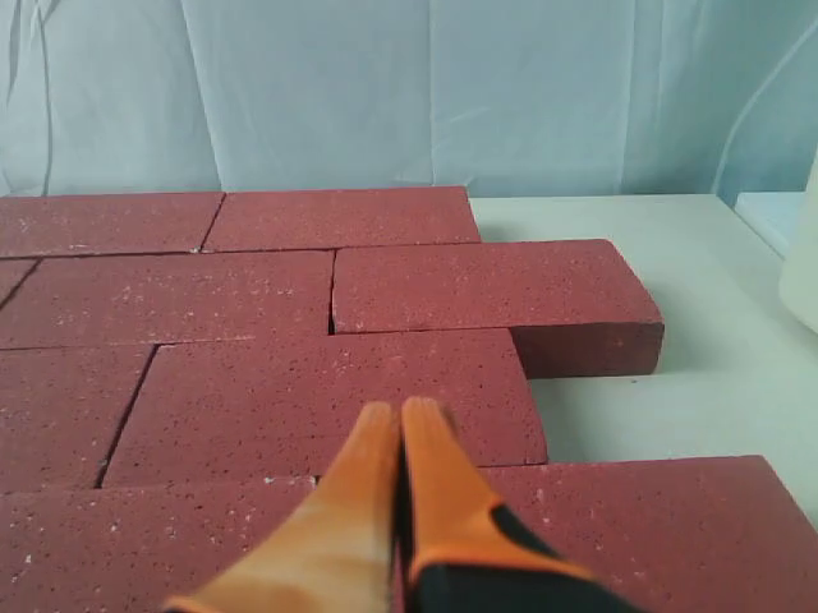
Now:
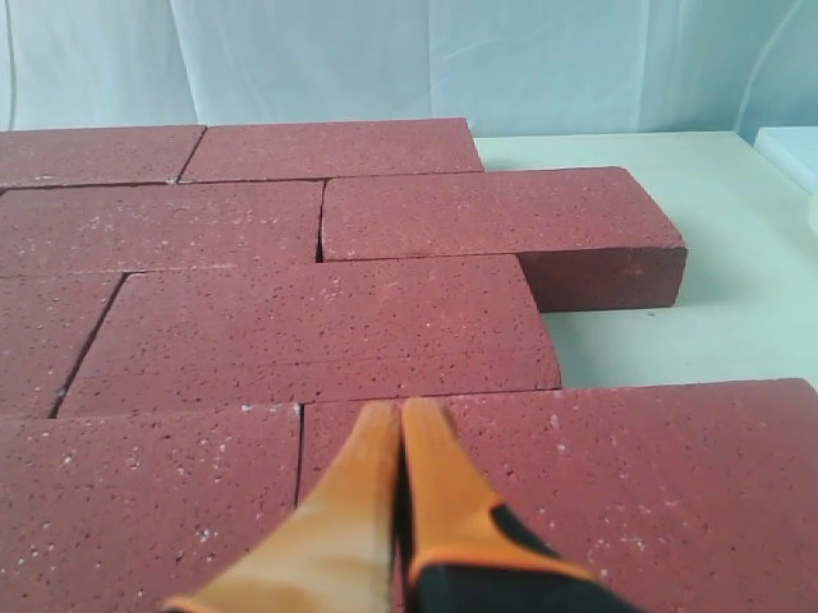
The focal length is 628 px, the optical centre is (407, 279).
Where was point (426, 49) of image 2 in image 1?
[428, 119]
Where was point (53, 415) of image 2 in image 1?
[98, 485]
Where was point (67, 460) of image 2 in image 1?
[113, 528]
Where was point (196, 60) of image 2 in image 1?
[214, 128]
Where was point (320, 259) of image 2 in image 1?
[331, 332]
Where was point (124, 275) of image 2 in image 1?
[155, 346]
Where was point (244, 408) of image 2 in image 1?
[267, 480]
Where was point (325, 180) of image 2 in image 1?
[335, 250]
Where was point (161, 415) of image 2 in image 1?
[194, 486]
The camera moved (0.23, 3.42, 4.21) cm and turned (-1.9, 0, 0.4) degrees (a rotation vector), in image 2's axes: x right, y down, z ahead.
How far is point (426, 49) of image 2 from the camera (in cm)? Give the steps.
Match in image 1: (428, 119)
Lens distortion: small
Without the rotation = (428, 119) rotated by (1.9, 0, -0.4) degrees = (427, 96)
Parallax in y = 96 - 49 = 47 px
Pixels from centre = 96 - 279 = -183 px
Depth = (focal length × move down - pixels from centre × move ahead) / parallax = (628 × 3.42 - (-183) × 4.21) / 47 = (2147.76 - (-770.43)) / 47 = 2918.19 / 47 = 62.1 cm
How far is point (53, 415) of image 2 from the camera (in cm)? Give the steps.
Match in image 1: (98, 485)
Lens distortion: small
Without the rotation = (98, 485) rotated by (1.9, 0, -0.4) degrees = (103, 464)
Parallax in x = 103 - 53 = 50 px
Pixels from centre = 103 - 407 = -304 px
Depth = (focal length × move right - pixels from centre × move ahead) / parallax = (628 × 0.23 - (-304) × 4.21) / 50 = (144.44 - (-1279.84)) / 50 = 1424.28 / 50 = 28.5 cm
